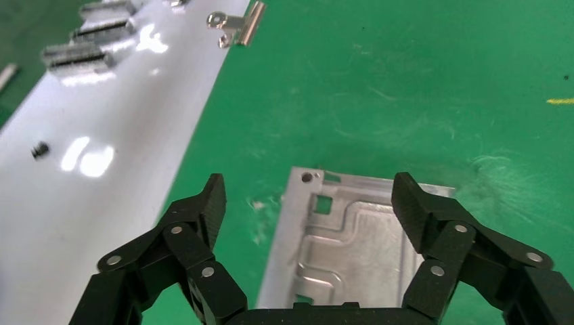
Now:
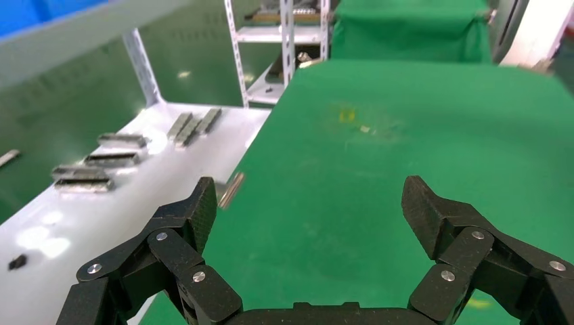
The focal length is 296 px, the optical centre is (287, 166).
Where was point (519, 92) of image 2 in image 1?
out of view
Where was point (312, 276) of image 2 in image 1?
[372, 106]
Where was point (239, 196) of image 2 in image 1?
[261, 30]
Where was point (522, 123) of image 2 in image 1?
out of view
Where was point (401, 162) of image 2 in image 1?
out of view
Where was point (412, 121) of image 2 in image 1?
out of view
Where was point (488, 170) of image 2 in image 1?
out of view
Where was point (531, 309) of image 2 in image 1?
on the gripper
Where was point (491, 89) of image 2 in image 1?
out of view
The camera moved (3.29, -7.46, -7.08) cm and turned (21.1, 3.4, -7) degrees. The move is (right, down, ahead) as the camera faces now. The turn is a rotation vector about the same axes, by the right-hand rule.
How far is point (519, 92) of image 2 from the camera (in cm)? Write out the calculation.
Same point in image 1: out of view, so can't triangulate
Depth: about 63.0 cm
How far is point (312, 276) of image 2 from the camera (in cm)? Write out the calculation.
Same point in image 1: (372, 106)
Lens distortion: small
Without the rotation = (372, 106) rotated by (-21.1, -3.4, 7) degrees = (353, 226)
Disparity in y = 226 - 276 = -50 px
Pixels from centre = 226 - 166 = 60 px
Depth = (focal length * move down - pixels from centre * move ahead) / disparity = (296 * (-7.46) - 60 * (-7.08)) / (-50) = (-2208.16 - (-424.8)) / (-50) = -1783.36 / (-50) = 35.7 cm
